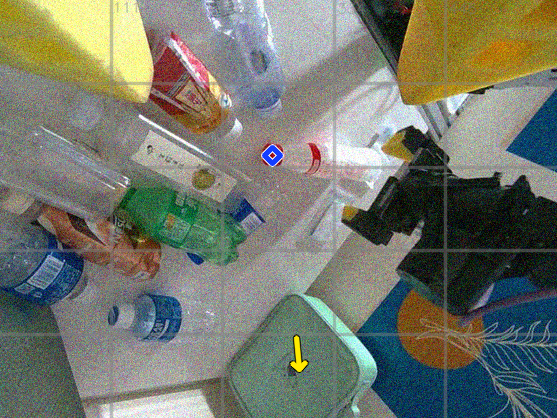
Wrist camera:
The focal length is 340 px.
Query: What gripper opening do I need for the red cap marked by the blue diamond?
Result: I'd say 31 millimeters.
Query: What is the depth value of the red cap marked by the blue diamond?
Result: It's roughly 460 millimeters from the lens.
